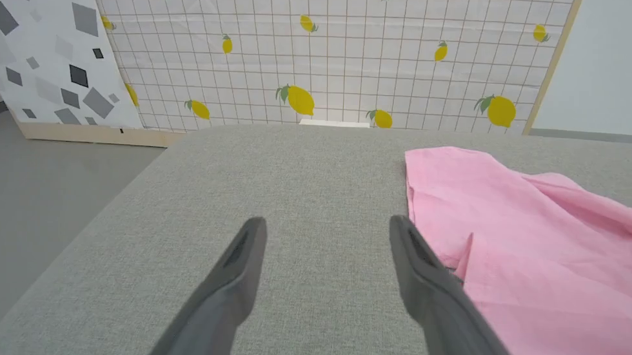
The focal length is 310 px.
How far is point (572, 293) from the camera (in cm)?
20.2
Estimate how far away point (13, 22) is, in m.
0.93
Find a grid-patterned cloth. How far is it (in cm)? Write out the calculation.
Location: (365, 68)
Edge pixels: (118, 58), (551, 58)
Apparent size = 551 - 118 = 433 px
Real size ≈ 123.3 cm
Depth = focal length × real size / apparent size = 310 × 123.3 / 433 = 88.3 cm
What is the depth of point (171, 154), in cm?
44.1
